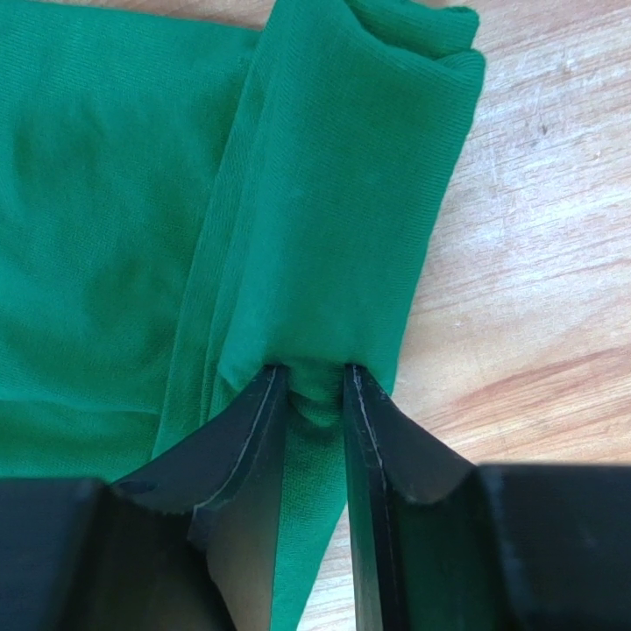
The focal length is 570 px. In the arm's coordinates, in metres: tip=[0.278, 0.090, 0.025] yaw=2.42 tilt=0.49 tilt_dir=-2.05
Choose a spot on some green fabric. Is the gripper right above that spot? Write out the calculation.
Green fabric: at (101, 200)
Spot straight below the gripper: (312, 378)
Gap right in the image ≈ -0.054 m
Gap up in the image ≈ 0.045 m
Image right, in the arm's axes = (cos(yaw), sin(yaw)) = (cos(2.42), sin(2.42)) = (-0.751, 0.661)
Image up, in the arm's axes = (-sin(yaw), cos(yaw)) = (-0.661, -0.751)
Move = gap right × image right + gap up × image up = -0.054 × (-0.751, 0.661) + 0.045 × (-0.661, -0.751) = (0.011, -0.069) m
New position = tip + move = (0.278, 0.090) + (0.011, -0.069) = (0.289, 0.021) m
Distance to move = √(0.011² + (-0.069)²) = 0.070 m
Lined up (within 0.02 m)? 0.070 ≥ 0.02, so no
